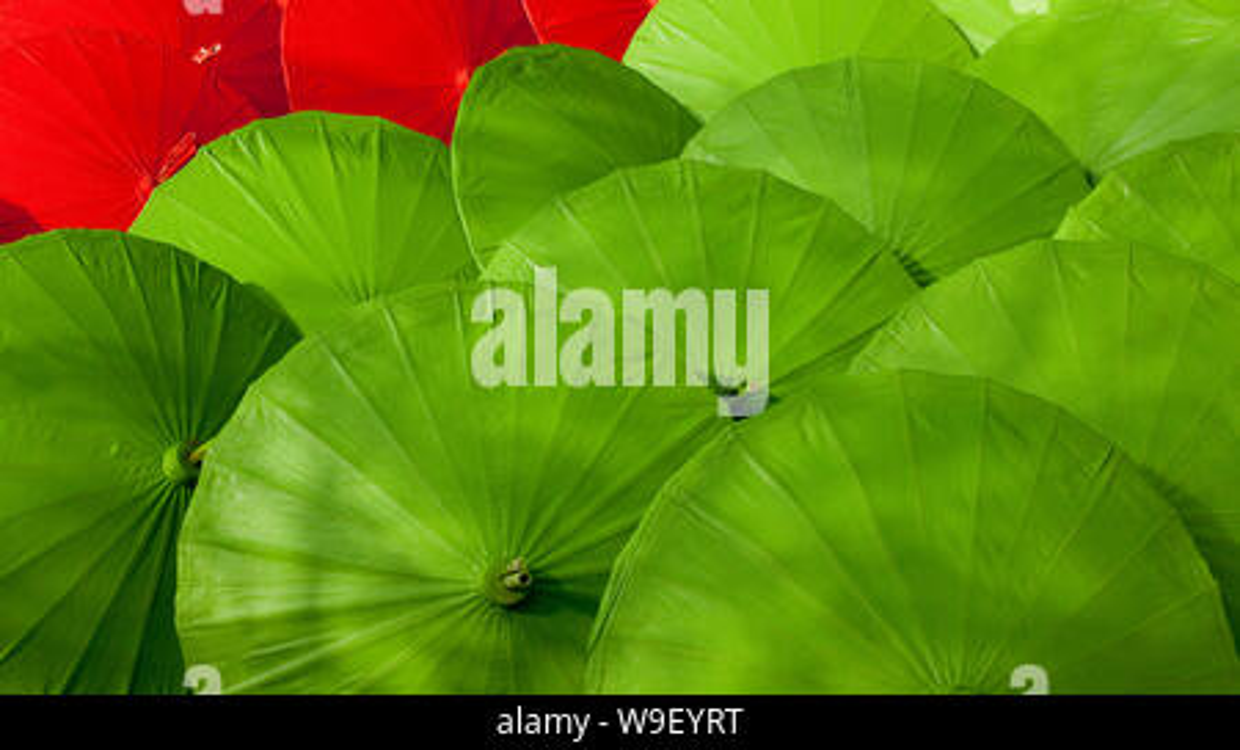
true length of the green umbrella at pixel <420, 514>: 0.77 m.
